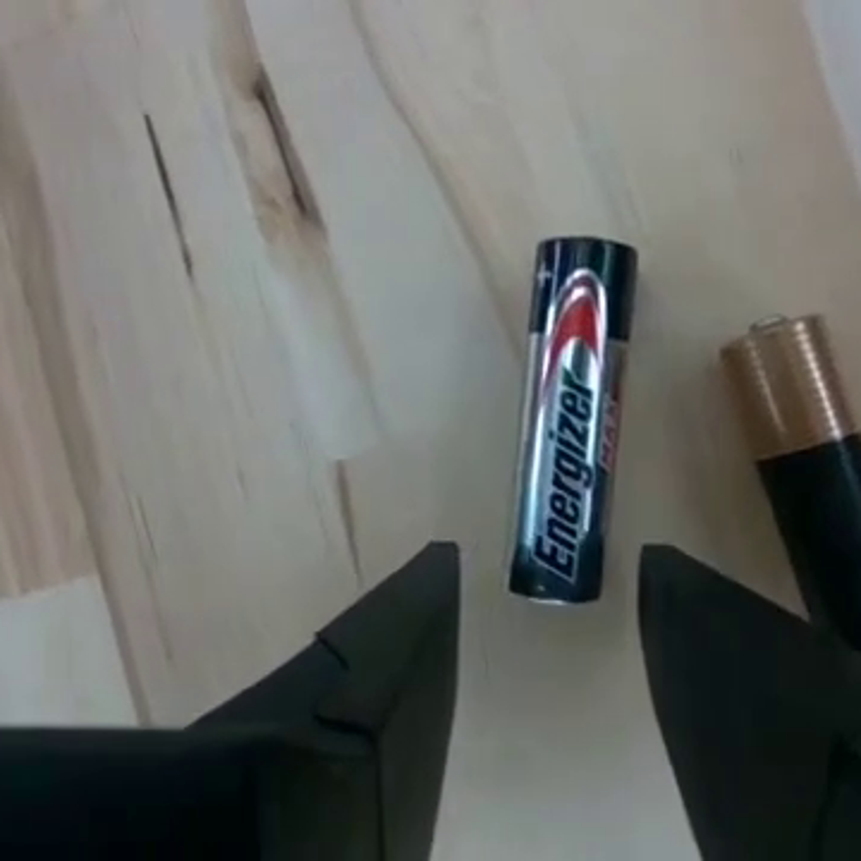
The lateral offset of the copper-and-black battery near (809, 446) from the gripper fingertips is 3.3cm right.
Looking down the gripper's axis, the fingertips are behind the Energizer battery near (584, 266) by 0.8cm.
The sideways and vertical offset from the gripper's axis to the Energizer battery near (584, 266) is 0.4cm right and 4.2cm up.
